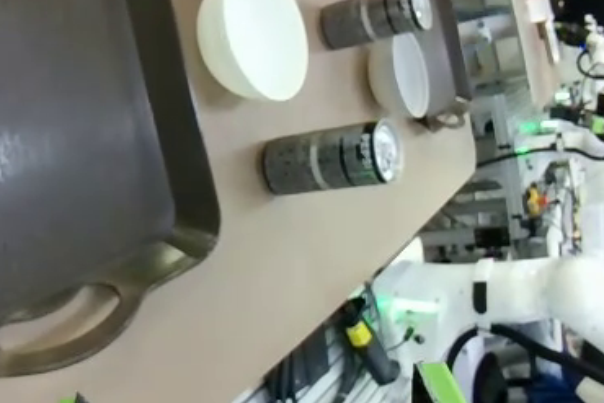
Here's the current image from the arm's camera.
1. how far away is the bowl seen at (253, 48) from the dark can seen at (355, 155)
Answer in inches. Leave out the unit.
4.4
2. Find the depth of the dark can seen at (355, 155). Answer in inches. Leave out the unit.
17.6
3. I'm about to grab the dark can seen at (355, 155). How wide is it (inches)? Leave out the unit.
1.9
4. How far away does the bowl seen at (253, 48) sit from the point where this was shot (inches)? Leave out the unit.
17.1
